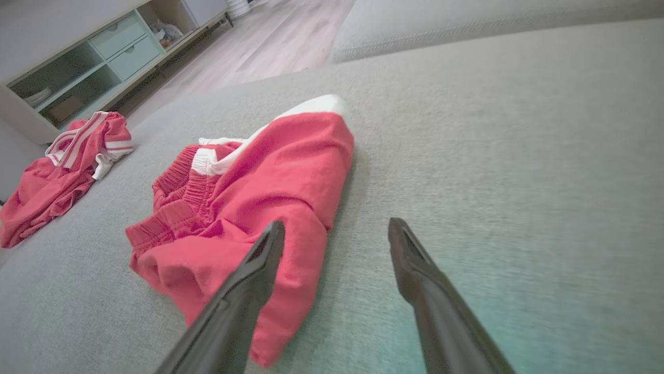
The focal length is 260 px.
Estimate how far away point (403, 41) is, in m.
0.46
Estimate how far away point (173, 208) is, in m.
0.17
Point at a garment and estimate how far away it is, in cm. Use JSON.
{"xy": [199, 243], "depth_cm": 14.7}
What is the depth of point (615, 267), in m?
0.12
